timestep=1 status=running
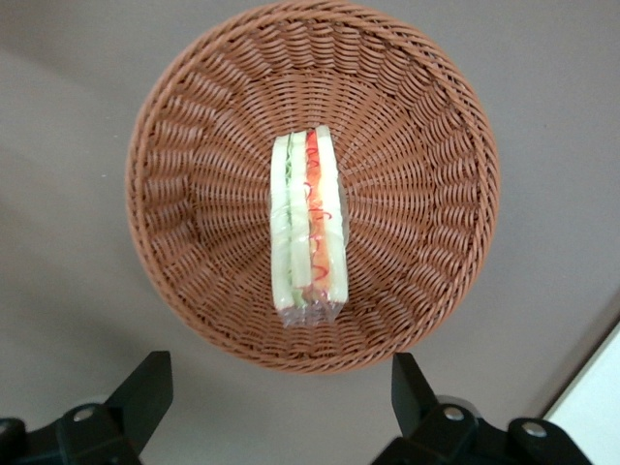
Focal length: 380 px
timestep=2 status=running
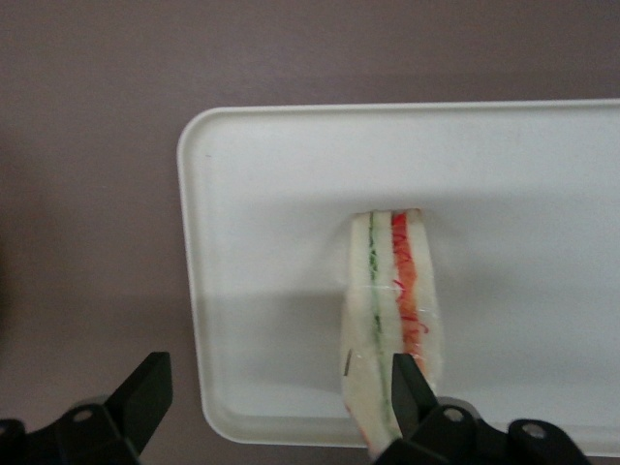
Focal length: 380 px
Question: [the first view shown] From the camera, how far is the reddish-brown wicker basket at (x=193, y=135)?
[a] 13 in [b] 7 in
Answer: a

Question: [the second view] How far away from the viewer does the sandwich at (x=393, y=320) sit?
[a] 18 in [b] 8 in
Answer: b

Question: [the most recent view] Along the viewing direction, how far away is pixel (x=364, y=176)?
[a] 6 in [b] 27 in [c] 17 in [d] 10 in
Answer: d

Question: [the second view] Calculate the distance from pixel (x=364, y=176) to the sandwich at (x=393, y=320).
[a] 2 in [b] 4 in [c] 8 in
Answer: b

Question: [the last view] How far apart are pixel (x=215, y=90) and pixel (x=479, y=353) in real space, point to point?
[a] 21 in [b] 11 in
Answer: b

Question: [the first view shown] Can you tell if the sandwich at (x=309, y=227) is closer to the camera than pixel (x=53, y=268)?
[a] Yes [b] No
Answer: a

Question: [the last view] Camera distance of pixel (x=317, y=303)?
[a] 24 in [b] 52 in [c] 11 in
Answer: c

